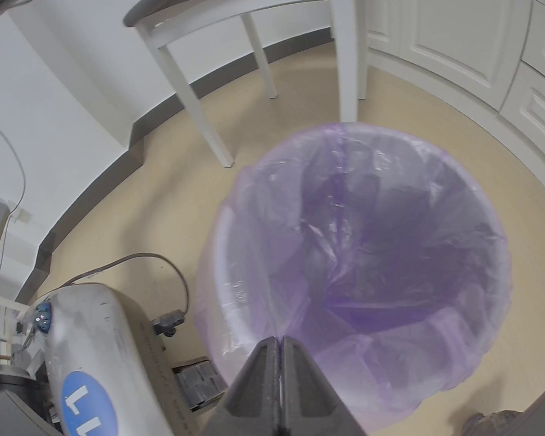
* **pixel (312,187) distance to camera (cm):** 20
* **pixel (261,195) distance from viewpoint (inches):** 7
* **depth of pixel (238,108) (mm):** 740
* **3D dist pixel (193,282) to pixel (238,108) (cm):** 66
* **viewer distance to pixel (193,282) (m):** 0.42
